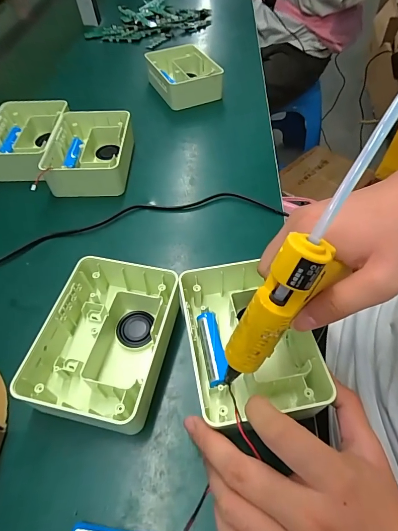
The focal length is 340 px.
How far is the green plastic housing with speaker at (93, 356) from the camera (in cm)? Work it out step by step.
Endpoints: (121, 260), (74, 421)
Real size ≈ 15.6 cm
Size in the image = √((121 − 74)² + (421 − 260)²) = 168 px
Distance = focal length × real size / size in the image = 340 × 15.6 / 168 = 31.6 cm
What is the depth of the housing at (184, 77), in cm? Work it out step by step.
Endpoints: (149, 83), (222, 68)
Real size ≈ 14.0 cm
Size in the image = √((222 − 149)² + (83 − 68)²) = 75 px
Distance = focal length × real size / size in the image = 340 × 14.0 / 75 = 63.5 cm
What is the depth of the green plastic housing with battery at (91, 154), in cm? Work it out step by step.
Endpoints: (40, 157), (132, 157)
Real size ≈ 13.3 cm
Size in the image = 132 − 40 = 92 px
Distance = focal length × real size / size in the image = 340 × 13.3 / 92 = 49.2 cm
